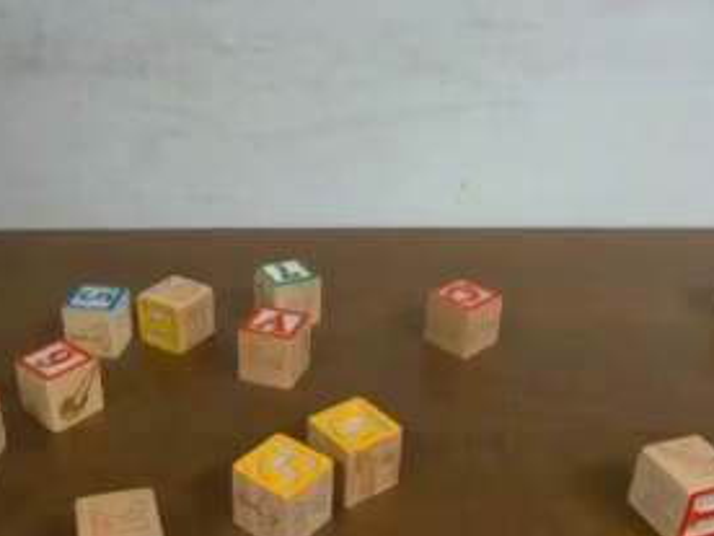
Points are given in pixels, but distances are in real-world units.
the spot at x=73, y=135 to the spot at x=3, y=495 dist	30.6 centimeters.
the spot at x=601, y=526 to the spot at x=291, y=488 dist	13.4 centimeters.
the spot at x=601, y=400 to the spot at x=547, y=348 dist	5.3 centimeters.
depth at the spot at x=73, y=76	56.5 centimeters.
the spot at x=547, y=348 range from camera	48.6 centimeters.
